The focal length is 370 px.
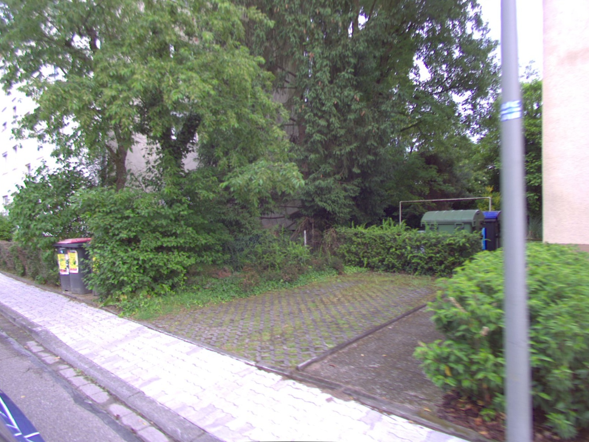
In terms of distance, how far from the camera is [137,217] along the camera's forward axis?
628 centimetres

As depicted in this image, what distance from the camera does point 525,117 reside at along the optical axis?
196 centimetres

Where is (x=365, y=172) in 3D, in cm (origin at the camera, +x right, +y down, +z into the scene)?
(217, -145, 1120)

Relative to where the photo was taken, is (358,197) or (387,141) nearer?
(387,141)

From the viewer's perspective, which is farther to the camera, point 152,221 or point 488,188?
point 488,188

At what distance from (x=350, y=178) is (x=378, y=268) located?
129 inches

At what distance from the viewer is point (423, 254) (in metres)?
9.82

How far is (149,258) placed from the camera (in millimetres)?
6121

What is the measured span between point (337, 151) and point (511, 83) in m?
8.03

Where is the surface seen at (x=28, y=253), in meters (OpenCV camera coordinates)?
(-6.37, 0.76, 8.78)

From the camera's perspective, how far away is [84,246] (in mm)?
6915

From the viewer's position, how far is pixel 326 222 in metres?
11.1

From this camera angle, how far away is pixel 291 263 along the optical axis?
835 centimetres

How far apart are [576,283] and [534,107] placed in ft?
4.53

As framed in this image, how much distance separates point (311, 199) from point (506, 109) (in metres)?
8.23

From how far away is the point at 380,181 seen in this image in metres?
10.8

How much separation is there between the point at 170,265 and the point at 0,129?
2594 cm

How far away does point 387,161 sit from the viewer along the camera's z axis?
10.9 metres

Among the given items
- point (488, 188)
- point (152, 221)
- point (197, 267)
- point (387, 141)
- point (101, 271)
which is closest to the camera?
point (101, 271)

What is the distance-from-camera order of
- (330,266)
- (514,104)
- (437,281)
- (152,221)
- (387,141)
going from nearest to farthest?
(514,104) → (152,221) → (437,281) → (330,266) → (387,141)

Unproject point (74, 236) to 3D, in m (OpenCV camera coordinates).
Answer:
(-4.91, 0.34, 8.18)

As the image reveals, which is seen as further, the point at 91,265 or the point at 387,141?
the point at 387,141

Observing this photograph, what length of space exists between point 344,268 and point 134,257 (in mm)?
4966
